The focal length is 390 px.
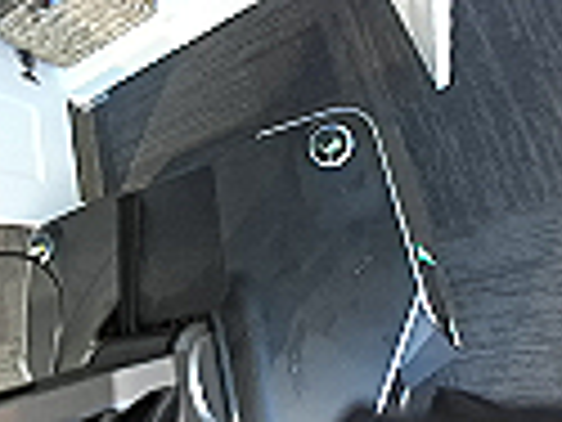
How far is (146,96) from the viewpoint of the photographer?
3.233 feet

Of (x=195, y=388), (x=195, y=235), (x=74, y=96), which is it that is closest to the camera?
(x=195, y=388)

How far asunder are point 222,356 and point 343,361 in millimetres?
139

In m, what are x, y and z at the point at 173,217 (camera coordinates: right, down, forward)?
(-0.178, 0.011, 0.630)

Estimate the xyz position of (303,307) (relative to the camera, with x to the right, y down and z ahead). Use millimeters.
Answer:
(26, 116, 473)

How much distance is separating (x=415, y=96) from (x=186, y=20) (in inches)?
20.69

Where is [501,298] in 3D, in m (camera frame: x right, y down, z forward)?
(0.343, 0.138, 0.656)

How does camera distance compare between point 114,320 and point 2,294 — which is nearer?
point 114,320

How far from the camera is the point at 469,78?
0.715 meters

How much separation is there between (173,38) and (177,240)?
558mm

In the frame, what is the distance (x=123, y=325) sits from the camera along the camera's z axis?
0.572 metres

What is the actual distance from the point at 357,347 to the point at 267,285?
0.423ft

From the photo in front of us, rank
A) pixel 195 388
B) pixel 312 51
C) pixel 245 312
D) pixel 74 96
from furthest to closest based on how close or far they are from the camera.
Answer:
pixel 74 96
pixel 312 51
pixel 245 312
pixel 195 388

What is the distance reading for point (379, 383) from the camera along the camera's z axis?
0.424m

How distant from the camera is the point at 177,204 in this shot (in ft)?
2.088

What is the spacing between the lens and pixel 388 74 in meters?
0.768

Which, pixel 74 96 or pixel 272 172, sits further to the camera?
pixel 74 96

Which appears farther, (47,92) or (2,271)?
(2,271)

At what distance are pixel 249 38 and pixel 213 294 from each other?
61.4 cm

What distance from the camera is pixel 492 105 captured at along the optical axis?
0.698 meters

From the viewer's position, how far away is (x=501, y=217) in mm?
673

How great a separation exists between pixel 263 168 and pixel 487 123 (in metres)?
0.408

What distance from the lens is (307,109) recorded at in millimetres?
821
